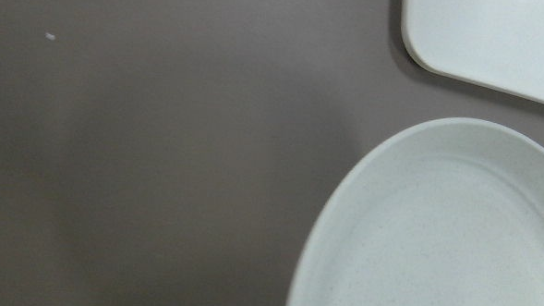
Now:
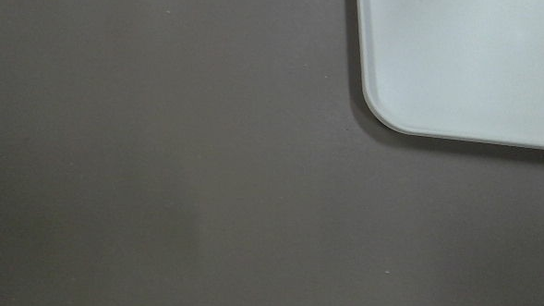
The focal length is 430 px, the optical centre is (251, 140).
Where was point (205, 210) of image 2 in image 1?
out of view
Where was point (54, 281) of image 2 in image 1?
out of view
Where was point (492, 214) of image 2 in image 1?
out of view
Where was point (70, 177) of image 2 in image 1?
out of view
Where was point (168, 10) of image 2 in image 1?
out of view
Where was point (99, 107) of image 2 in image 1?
out of view
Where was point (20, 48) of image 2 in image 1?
out of view
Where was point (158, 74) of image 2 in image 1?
out of view
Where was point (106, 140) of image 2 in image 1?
out of view
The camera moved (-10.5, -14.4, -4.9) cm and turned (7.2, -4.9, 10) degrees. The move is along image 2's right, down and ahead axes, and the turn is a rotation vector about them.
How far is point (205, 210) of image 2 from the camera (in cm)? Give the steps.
In image 1: out of view, so can't triangulate
Depth ≈ 27.8 cm
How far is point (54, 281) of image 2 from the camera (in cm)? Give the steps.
In image 1: out of view, so can't triangulate
Depth ≈ 24.8 cm
